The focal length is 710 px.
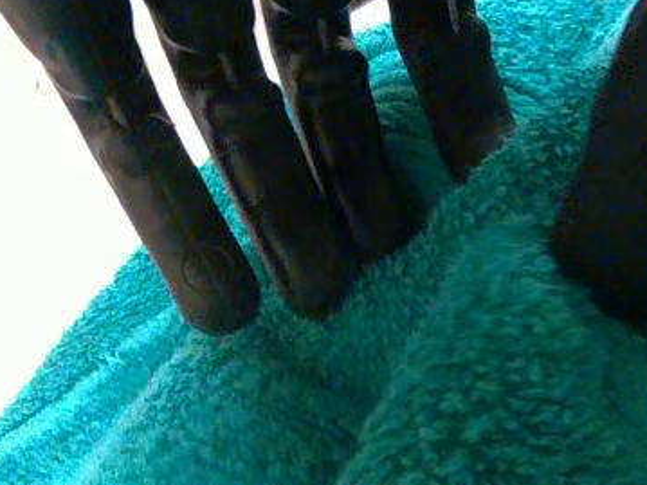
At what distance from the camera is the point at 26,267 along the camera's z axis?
66.1cm

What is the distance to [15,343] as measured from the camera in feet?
1.544

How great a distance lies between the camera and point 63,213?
701 mm

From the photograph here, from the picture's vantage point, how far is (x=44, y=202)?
2.266ft

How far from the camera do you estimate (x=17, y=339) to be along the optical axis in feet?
1.562
